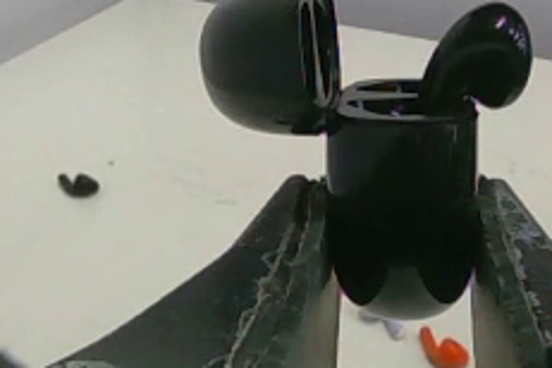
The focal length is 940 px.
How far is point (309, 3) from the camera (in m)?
0.121
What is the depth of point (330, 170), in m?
0.122
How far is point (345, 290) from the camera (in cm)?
12.5
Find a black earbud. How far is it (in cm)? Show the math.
Location: (481, 63)
Edge pixels: (429, 62), (531, 52)
Span in pixels = sqrt((531 - 429)**2 + (62 - 52)**2) = 102 px
True span ~ 1.4 cm
Distance = focal length * true span / span in pixels = 940 * 1.4 / 102 = 12.9 cm
